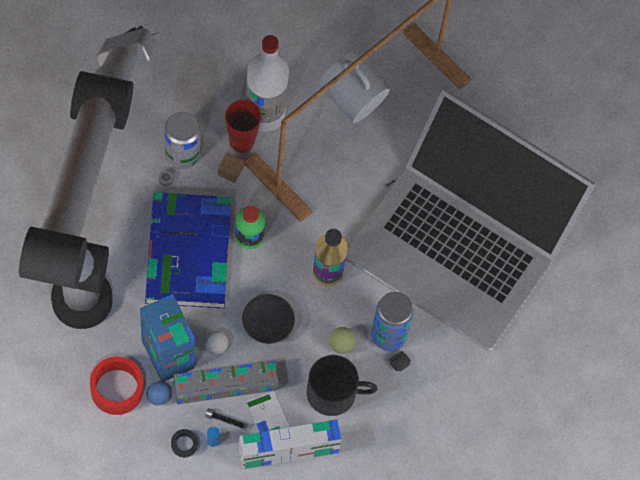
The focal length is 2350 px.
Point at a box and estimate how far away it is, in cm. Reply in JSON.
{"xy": [289, 444], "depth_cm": 415.5}
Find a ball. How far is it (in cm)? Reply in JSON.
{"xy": [158, 393], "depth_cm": 422.4}
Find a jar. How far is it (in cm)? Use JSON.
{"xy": [392, 321], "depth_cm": 418.9}
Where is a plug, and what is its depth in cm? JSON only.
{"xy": [400, 361], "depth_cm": 430.4}
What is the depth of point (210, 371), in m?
4.248
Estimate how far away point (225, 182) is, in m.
4.431
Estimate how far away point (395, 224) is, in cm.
440.4
